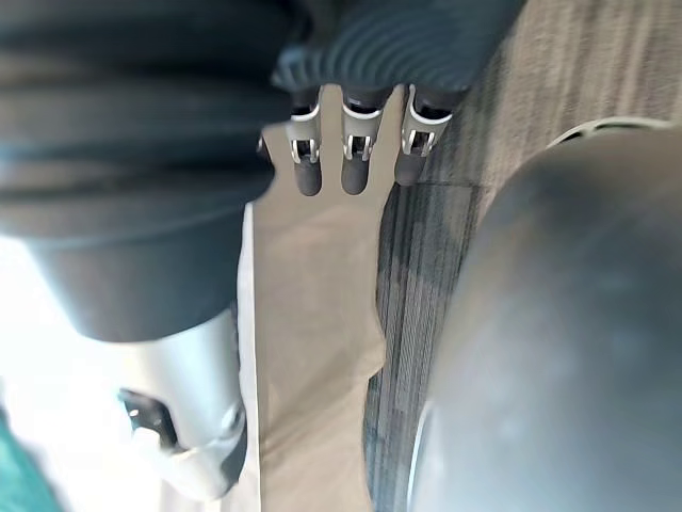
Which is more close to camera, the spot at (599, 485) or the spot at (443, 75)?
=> spot at (443, 75)
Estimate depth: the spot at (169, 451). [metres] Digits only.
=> 0.096
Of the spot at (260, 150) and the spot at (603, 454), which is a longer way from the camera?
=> spot at (603, 454)
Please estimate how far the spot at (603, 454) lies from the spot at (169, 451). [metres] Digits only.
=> 0.137
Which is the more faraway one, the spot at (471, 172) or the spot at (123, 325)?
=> spot at (471, 172)
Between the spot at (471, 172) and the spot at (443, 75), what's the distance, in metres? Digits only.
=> 0.546
